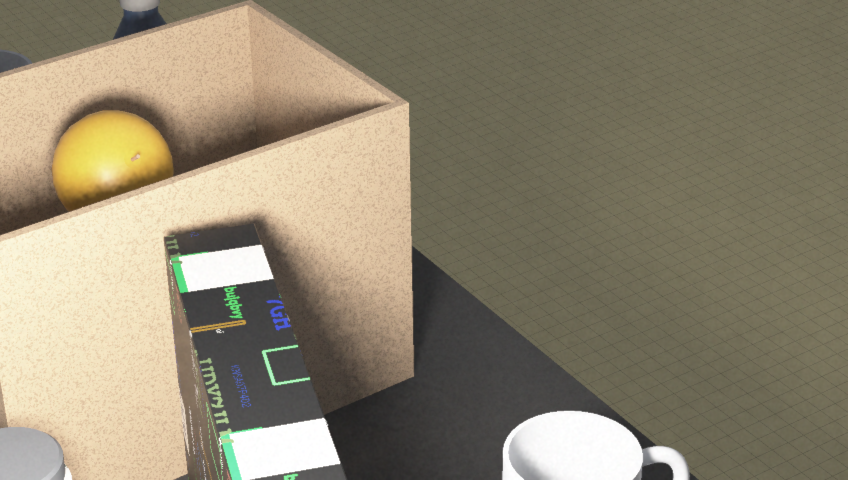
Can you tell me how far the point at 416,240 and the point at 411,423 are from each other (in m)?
1.51

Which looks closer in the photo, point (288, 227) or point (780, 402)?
point (288, 227)

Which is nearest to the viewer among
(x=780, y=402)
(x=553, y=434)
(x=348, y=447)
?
(x=553, y=434)

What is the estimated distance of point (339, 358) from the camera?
125.9 cm

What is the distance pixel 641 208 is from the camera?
2846mm

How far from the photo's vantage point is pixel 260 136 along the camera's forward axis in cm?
137.8

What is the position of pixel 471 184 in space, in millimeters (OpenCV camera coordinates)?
(75, -88, 2915)

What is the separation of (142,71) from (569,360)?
130.5cm

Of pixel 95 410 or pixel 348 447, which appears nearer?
pixel 95 410

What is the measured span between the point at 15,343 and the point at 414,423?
300mm

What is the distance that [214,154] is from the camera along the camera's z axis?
4.485 feet

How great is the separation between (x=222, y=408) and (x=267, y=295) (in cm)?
10.6

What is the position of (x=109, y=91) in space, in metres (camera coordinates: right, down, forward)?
(-0.221, -0.104, 1.288)

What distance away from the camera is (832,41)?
3335 millimetres

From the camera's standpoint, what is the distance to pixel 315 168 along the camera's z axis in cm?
117.2

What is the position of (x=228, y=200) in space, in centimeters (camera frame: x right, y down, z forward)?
(-12.1, -2.5, 114.1)

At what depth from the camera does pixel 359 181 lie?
3.934ft

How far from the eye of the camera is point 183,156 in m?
1.35

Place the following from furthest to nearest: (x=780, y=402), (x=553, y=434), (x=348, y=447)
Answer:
1. (x=780, y=402)
2. (x=348, y=447)
3. (x=553, y=434)

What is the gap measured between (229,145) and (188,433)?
305 millimetres

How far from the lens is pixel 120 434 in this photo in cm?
117.2

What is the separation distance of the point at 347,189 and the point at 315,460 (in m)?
0.32
